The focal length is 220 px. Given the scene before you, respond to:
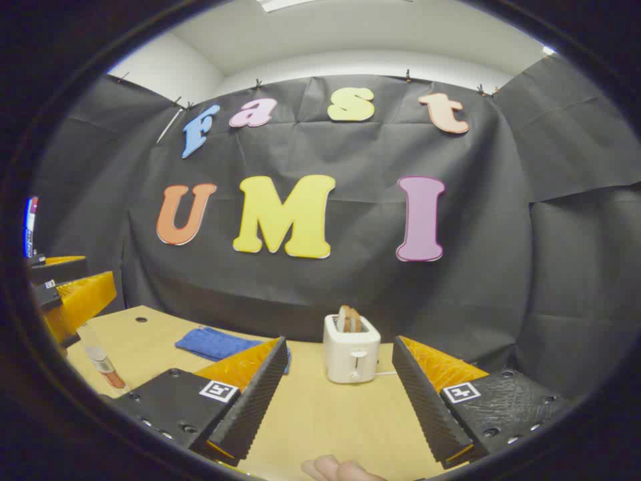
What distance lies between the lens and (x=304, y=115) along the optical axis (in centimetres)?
74.7

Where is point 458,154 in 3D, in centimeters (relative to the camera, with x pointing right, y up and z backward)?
(46.3, 34.4, -56.9)

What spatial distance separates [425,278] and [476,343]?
0.344 m

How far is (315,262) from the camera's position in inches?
26.41

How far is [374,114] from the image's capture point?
27.08 inches

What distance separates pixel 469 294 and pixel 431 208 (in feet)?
1.114

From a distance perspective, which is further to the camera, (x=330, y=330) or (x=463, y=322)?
(x=463, y=322)

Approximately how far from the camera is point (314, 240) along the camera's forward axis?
2.218ft

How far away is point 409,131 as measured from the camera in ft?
2.094

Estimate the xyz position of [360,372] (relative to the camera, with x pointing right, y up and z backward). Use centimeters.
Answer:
(8.9, -36.5, -42.3)

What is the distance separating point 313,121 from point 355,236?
555mm

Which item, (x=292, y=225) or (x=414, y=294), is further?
(x=292, y=225)

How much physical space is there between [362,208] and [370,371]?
528 millimetres

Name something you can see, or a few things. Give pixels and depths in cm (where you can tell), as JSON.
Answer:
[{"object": "water bottle", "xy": [96, 357]}, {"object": "white toaster", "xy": [352, 349], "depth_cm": 42.6}]

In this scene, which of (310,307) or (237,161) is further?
(237,161)

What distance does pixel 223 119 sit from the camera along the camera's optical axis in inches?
31.84

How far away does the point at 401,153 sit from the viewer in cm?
63.9

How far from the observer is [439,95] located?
603 mm
